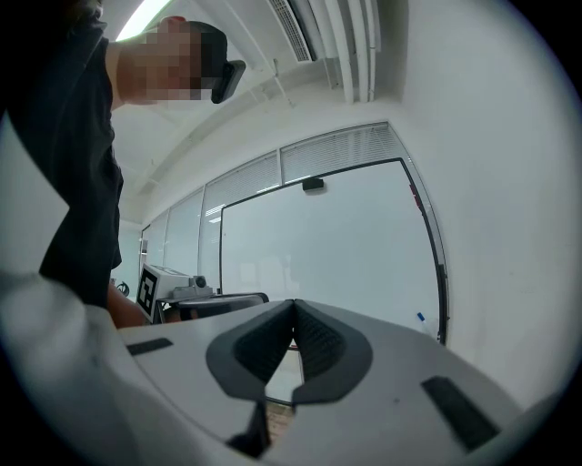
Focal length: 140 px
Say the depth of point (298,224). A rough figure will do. 730 millimetres.
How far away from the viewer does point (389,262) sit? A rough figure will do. 535 millimetres.
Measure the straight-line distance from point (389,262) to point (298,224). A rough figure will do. 482 millimetres.
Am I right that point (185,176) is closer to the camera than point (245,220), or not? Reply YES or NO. NO.
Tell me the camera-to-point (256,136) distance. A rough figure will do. 1483 millimetres.
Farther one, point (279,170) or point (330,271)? Point (279,170).
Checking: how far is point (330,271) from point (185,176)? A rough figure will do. 2792 millimetres.
